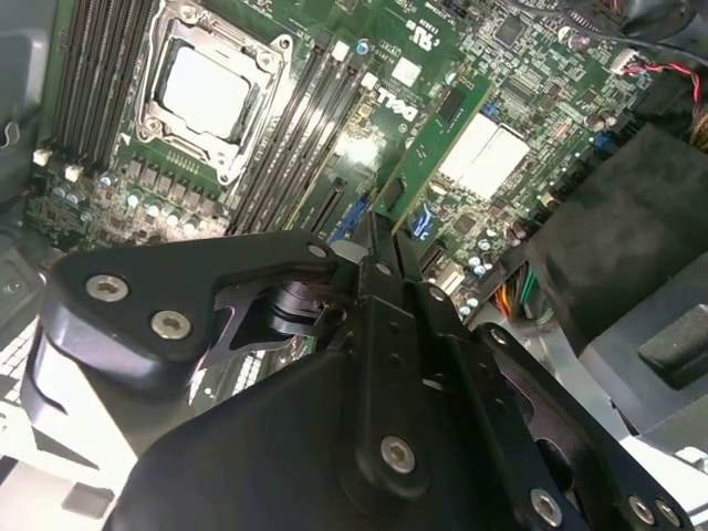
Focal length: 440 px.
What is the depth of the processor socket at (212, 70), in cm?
26.7
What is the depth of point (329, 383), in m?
0.08
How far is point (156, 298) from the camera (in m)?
0.08
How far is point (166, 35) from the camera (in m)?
0.24
